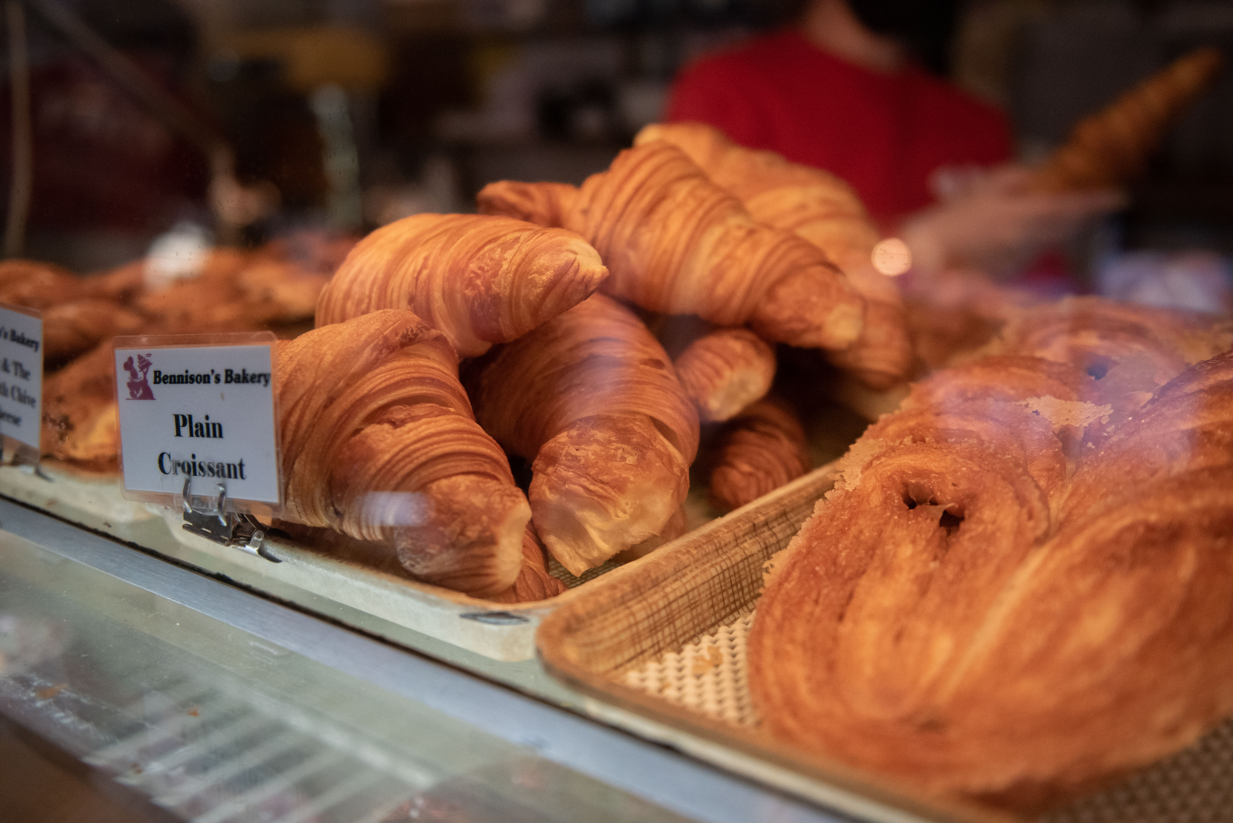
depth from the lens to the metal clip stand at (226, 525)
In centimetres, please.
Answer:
46.8
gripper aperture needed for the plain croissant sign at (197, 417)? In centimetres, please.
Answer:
6.8
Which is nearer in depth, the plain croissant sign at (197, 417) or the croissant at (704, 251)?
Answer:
plain croissant sign
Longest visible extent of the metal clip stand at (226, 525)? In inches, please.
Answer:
1.8
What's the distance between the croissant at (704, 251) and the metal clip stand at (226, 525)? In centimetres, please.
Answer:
23.6
